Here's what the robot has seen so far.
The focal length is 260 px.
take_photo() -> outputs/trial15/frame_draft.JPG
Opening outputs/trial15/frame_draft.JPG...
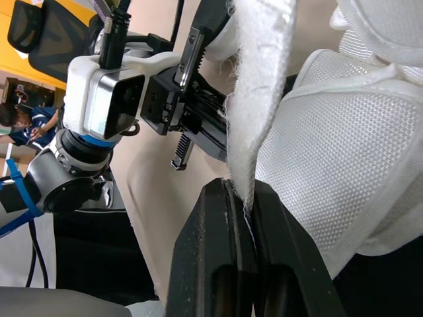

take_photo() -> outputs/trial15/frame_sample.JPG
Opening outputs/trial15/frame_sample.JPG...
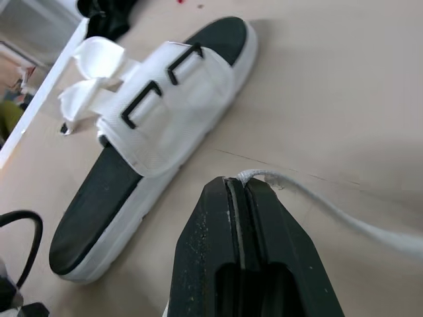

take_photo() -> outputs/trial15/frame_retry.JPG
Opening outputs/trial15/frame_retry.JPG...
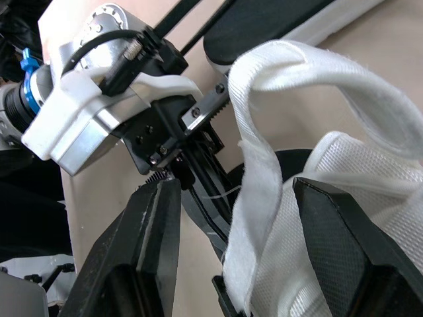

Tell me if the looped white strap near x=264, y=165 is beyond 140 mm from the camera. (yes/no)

no

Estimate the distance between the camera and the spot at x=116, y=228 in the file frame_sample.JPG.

roughly 188 mm

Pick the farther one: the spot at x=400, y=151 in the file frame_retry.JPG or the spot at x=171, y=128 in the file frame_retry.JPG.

the spot at x=171, y=128 in the file frame_retry.JPG

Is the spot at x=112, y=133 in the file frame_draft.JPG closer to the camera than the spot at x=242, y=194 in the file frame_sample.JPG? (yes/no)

no

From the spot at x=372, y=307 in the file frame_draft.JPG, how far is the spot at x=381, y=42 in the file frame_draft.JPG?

roughly 120 mm

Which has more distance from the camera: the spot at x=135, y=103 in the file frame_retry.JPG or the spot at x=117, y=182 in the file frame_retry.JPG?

the spot at x=117, y=182 in the file frame_retry.JPG

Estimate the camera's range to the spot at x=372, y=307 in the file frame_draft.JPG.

roughly 122 mm

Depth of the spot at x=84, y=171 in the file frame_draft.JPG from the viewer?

roughly 296 mm

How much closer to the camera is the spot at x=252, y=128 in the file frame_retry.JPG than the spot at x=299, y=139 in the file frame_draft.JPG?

43 mm

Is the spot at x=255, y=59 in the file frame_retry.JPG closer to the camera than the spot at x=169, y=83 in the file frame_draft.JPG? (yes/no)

yes

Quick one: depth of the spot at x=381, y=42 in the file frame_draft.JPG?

roughly 97 mm

